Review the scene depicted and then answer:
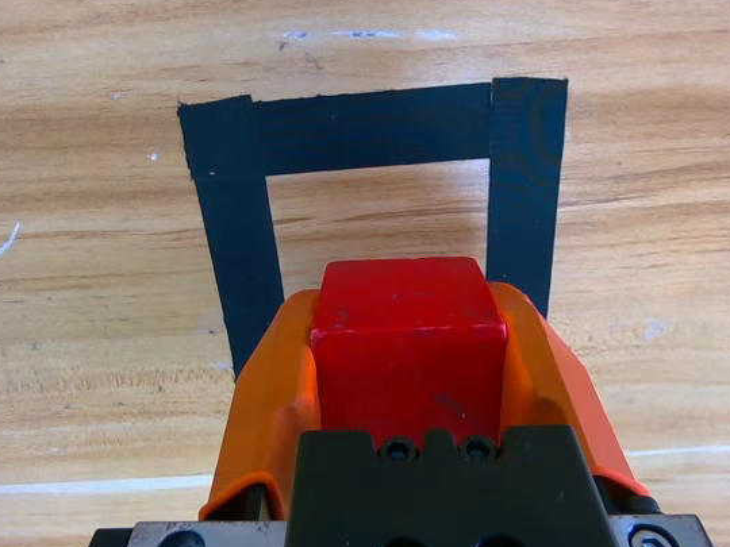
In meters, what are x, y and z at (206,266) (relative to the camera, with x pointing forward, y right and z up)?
(0.160, -0.048, 0.002)

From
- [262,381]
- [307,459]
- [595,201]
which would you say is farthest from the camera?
[595,201]

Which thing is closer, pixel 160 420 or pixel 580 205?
pixel 580 205

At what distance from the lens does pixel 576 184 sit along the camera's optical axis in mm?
149

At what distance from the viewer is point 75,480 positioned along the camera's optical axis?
196mm

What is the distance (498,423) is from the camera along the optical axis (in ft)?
0.383

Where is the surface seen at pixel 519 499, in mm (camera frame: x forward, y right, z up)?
(68, 20, -29)

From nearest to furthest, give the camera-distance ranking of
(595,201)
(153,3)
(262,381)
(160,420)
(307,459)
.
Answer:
(307,459), (262,381), (153,3), (595,201), (160,420)

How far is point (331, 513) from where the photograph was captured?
67mm

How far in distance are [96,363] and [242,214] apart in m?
0.074

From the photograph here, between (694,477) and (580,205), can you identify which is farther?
(694,477)

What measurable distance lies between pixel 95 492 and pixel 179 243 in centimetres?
11.1

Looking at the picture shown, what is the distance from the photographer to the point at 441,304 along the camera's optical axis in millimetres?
114

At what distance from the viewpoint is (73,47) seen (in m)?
0.135

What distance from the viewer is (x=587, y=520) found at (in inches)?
2.56

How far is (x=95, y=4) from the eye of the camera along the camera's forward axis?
0.130 m

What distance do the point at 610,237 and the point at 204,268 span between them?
0.121 metres

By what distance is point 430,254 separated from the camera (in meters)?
0.158

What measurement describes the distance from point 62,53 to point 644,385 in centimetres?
20.1

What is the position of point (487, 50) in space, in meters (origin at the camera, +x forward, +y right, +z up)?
(0.135, 0.031, 0.057)

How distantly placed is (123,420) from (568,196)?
163 millimetres

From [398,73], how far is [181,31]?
55mm

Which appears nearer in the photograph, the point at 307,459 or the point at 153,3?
the point at 307,459
